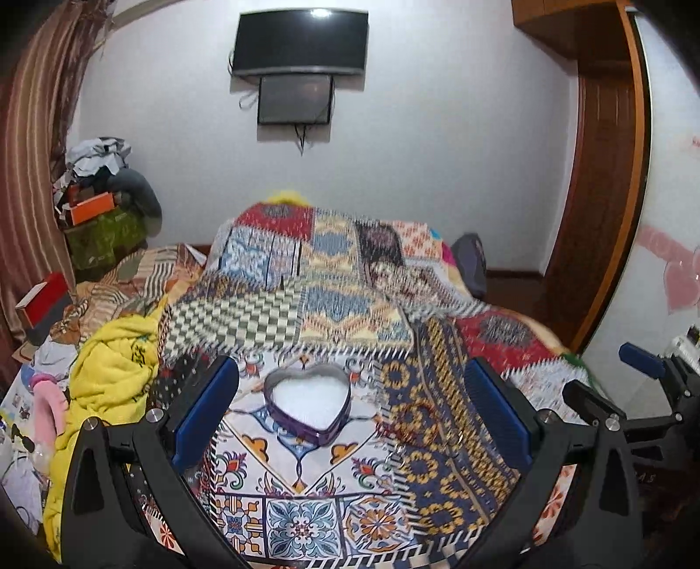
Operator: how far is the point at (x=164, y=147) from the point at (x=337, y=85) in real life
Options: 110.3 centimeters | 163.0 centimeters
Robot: 110.3 centimeters
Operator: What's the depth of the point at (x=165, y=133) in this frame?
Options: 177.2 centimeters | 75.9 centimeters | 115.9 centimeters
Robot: 115.9 centimeters
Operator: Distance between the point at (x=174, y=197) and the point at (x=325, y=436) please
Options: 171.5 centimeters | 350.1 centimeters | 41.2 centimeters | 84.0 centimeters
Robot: 171.5 centimeters
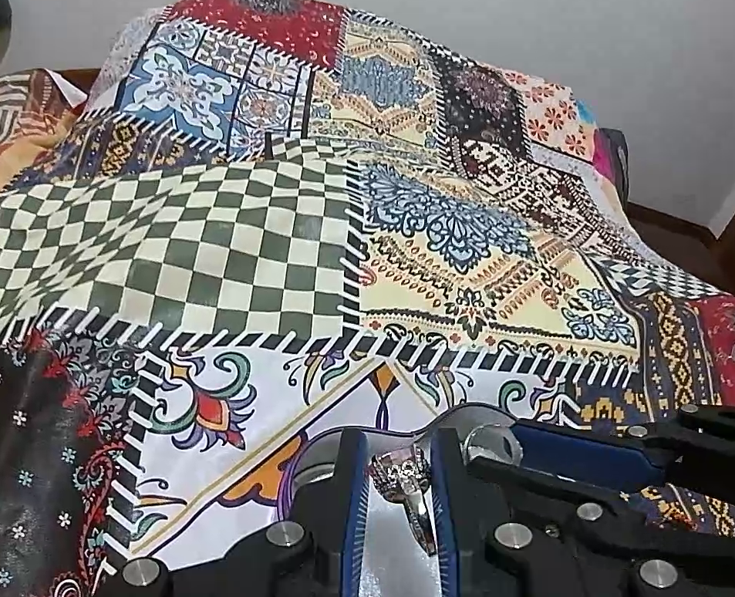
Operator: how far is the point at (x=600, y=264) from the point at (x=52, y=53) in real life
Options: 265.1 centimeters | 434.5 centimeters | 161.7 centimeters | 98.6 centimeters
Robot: 161.7 centimeters
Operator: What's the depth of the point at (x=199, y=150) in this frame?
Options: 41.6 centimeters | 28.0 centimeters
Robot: 41.6 centimeters
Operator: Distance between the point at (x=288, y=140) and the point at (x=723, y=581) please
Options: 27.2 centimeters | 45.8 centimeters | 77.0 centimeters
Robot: 45.8 centimeters
